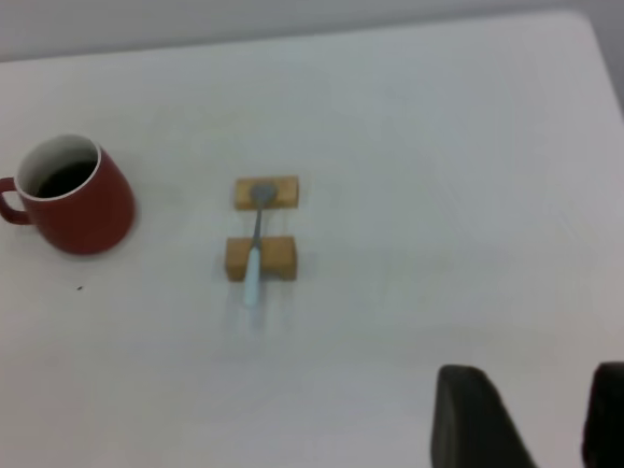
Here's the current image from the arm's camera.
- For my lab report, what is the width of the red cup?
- 11.5 centimeters
